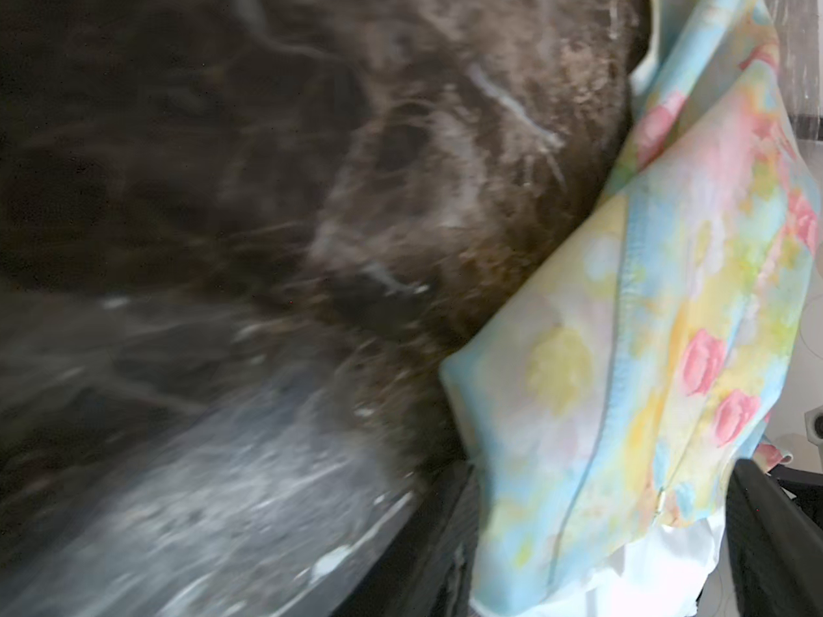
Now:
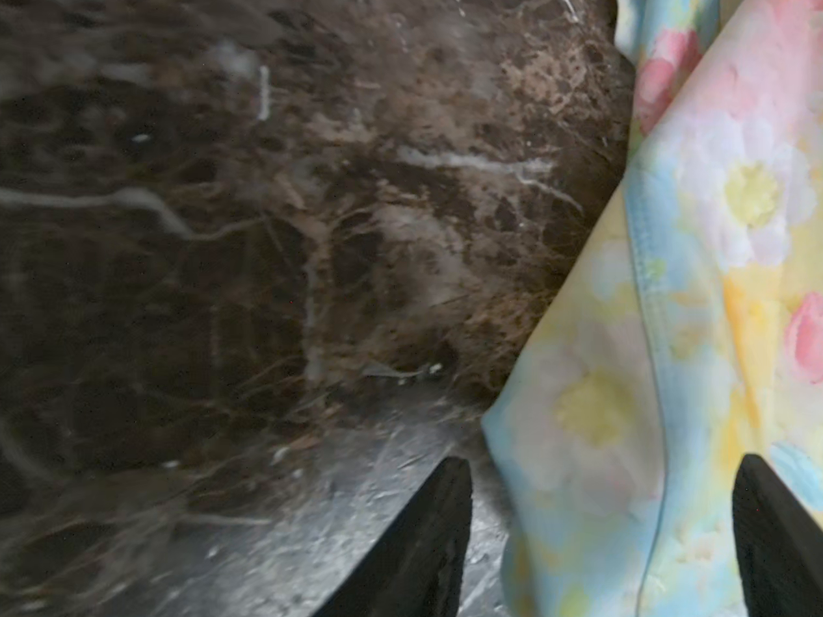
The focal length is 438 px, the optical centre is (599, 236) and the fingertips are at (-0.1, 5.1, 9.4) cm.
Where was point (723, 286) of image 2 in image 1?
[677, 307]
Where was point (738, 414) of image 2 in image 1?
[650, 408]
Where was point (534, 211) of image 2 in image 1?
[538, 177]
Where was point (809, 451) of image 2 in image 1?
[670, 445]
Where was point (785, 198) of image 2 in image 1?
[708, 252]
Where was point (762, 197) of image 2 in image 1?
[703, 247]
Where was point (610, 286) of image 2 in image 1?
[601, 273]
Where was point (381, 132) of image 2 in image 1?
[465, 39]
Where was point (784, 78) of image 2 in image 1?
[732, 168]
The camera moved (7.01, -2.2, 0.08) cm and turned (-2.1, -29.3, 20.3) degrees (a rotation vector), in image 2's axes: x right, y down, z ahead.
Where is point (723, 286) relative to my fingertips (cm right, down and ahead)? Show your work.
Same point in image 1: (677, 307)
Lens distortion: small
Corrected for the turn = (677, 307) rotated by (2.1, 29.3, -20.3) degrees = (978, 221)
Disparity in x = 978 - 723 = 255 px
Pixels from centre = 978 - 599 = 379 px
Depth = (focal length * move right - pixels from centre * move ahead) / disparity = (438 * 7.01 - 379 * 0.08) / 255 = (3070.38 - 30.32) / 255 = 3040.06 / 255 = 11.9 cm
Right of the camera = (x - centre x) * depth / focal length = (723 - 599) * 11.9 / 438 = 3.4 cm
Down from the camera = (y - centre y) * depth / focal length = (286 - 236) * 11.9 / 438 = 1.4 cm
Offset = (right, down, depth) - fingertips = (3.4, 1.4, 11.9) - (-0.1, 5.1, 9.4) = (3.5, -3.7, 2.5) cm
Is that point where the fingertips would close? no
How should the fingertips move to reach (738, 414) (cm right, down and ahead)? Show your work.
Same point in image 1: (650, 408)
Lens distortion: small
Corrected for the turn = (650, 408) rotated by (2.1, 29.3, -20.3) degrees = (985, 351)
Disparity in x = 985 - 738 = 247 px
Pixels from centre = 985 - 599 = 386 px
Depth = (focal length * move right - pixels from centre * move ahead) / disparity = (438 * 7.01 - 386 * 0.08) / 247 = (3070.38 - 30.88) / 247 = 3039.5 / 247 = 12.3 cm
Right of the camera ≈ 3.9 cm
Down from the camera ≈ 4.7 cm
Offset = (right, down, depth) - fingertips = (3.9, 4.7, 12.3) - (-0.1, 5.1, 9.4) = (4.0, -0.4, 2.9) cm
Is that point where the fingertips would close? no
